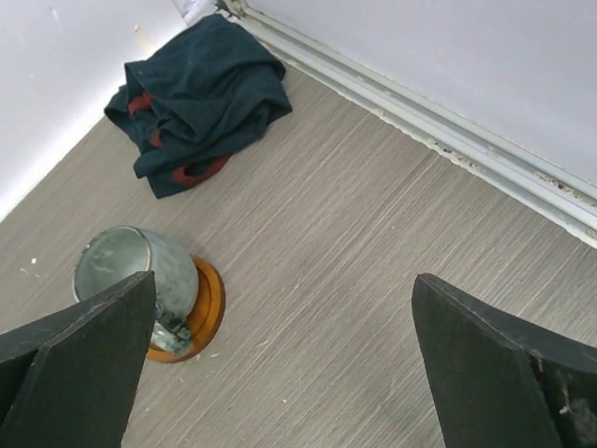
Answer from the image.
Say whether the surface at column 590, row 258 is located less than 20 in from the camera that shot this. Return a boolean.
true
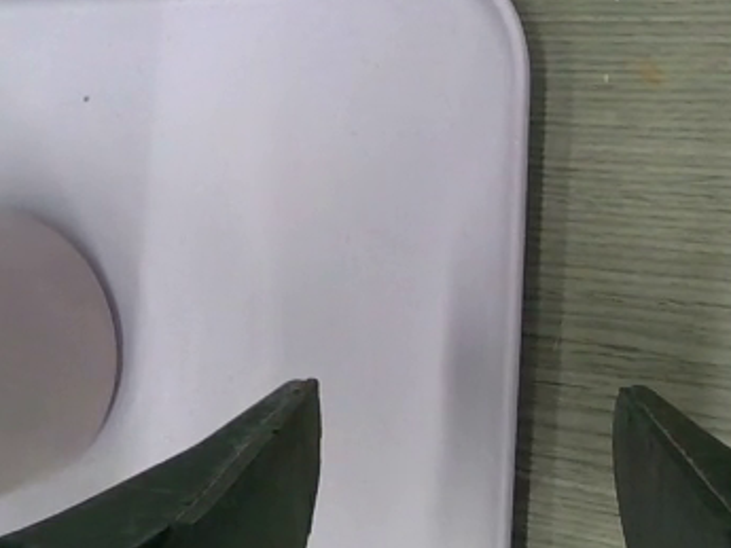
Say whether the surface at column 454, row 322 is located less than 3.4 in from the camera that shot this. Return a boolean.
false
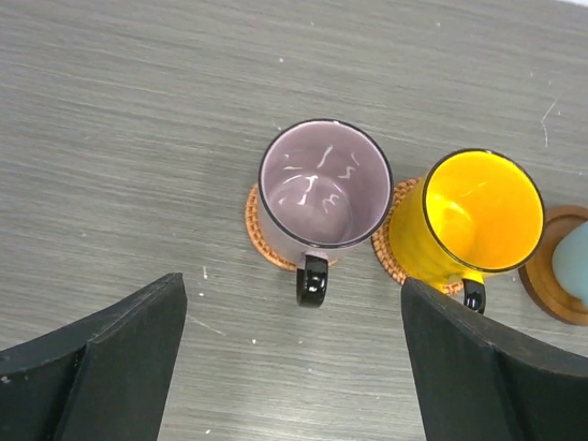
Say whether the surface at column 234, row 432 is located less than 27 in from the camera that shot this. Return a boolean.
true
